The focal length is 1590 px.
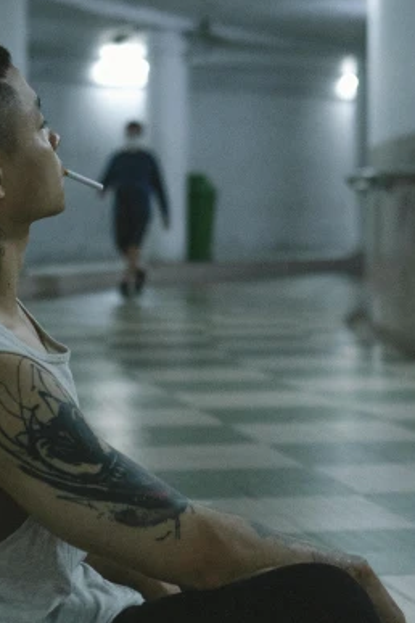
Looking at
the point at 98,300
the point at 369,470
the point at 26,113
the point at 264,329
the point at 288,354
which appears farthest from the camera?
the point at 98,300

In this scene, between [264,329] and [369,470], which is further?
[264,329]

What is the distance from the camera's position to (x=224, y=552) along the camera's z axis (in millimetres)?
2620

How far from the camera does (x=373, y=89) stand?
15.8 metres

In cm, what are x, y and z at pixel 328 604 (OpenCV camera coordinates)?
(19, 46, 250)

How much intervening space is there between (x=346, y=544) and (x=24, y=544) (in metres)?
2.69

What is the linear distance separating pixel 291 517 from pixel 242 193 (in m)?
26.6

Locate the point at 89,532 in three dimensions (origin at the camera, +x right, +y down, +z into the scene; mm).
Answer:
(-189, 353, 2537)

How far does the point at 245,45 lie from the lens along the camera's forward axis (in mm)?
28156

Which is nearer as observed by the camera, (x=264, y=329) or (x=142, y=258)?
(x=264, y=329)

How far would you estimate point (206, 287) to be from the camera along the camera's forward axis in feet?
76.0

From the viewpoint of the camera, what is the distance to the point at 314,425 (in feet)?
27.0

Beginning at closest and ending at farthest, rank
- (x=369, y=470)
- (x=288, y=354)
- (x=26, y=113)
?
(x=26, y=113)
(x=369, y=470)
(x=288, y=354)

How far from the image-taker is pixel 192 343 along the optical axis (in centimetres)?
1306

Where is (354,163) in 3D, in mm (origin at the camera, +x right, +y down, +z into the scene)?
(2982, -2998, 32388)

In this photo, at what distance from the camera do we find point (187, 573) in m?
2.61

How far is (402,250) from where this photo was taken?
529 inches

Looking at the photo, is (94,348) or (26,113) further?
(94,348)

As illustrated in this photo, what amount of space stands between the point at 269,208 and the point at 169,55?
21.0 ft

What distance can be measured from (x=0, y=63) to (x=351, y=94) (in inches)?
1198

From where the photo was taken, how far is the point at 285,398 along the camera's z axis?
9.38 m

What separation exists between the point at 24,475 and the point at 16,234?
49 cm

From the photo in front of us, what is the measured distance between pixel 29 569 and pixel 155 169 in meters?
18.1
